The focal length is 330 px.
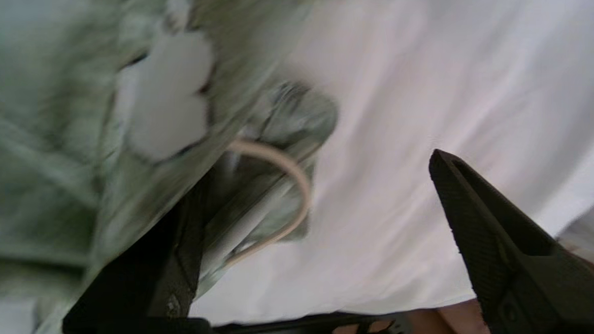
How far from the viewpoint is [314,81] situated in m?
0.113

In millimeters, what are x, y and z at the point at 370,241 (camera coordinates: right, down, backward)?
(42, 43, -186)

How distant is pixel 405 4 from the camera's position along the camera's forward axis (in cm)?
10.3

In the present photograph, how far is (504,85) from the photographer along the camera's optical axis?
0.432 feet

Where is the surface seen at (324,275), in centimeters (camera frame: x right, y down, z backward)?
(1.7, 6.8, -20.5)

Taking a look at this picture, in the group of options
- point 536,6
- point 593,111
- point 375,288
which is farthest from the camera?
point 375,288

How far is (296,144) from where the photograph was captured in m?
0.128

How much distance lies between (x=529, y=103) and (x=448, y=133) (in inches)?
1.47

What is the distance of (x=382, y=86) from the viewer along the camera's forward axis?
121 mm

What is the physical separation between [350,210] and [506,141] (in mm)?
81

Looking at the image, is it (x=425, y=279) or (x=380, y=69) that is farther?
(x=425, y=279)

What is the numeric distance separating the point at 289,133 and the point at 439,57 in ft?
0.199

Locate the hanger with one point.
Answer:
(282, 165)

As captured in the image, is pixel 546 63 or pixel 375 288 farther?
pixel 375 288

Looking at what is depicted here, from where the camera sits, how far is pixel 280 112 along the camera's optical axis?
0.389 feet

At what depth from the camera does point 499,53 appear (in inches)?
4.80

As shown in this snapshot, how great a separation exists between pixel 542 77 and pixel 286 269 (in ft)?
0.509

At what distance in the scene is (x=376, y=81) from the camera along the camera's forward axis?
0.118 m
